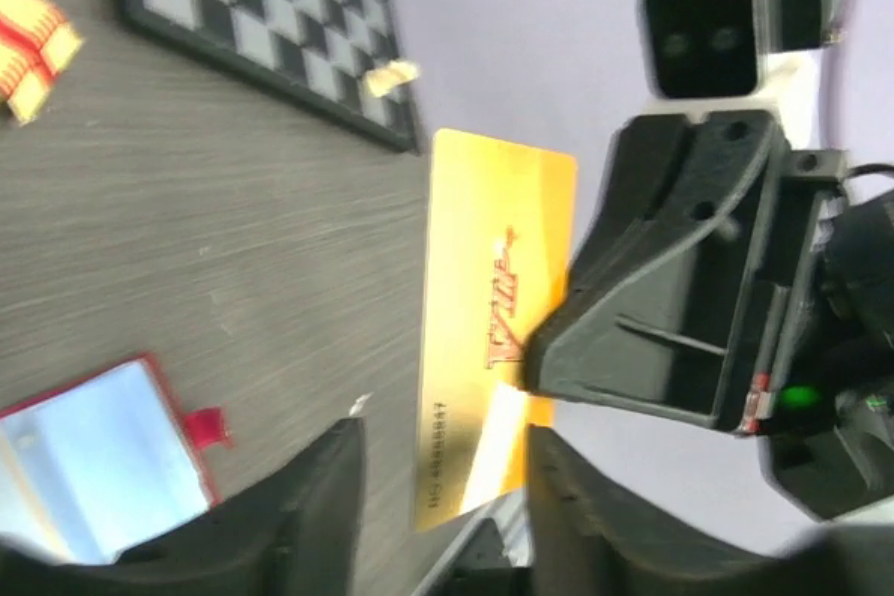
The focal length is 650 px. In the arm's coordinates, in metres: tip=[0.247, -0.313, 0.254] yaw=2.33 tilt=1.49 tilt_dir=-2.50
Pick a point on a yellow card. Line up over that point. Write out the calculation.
Yellow card: pixel (502, 183)
Going straight down, the gripper lands at: (438, 437)
Gap right in the image ≈ -0.022 m (measured parallel to the ground, though from here the point appears right of the landing spot)
Gap up in the image ≈ 0.045 m
Image right, in the arm's axes = (cos(yaw), sin(yaw)) = (cos(2.33), sin(2.33)) = (-0.688, 0.725)
Image up, in the arm's axes = (-sin(yaw), cos(yaw)) = (-0.725, -0.688)
Move = gap right · image right + gap up · image up = -0.022 · (-0.688, 0.725) + 0.045 · (-0.725, -0.688) = (-0.017, -0.047) m
Goal = tip + move = (0.247, -0.313) + (-0.017, -0.047) = (0.230, -0.360) m
Length of the move = √((-0.017)² + (-0.047)²) = 0.050 m
Lined up already (within 0.02 m)? 0.050 ≥ 0.02, so no
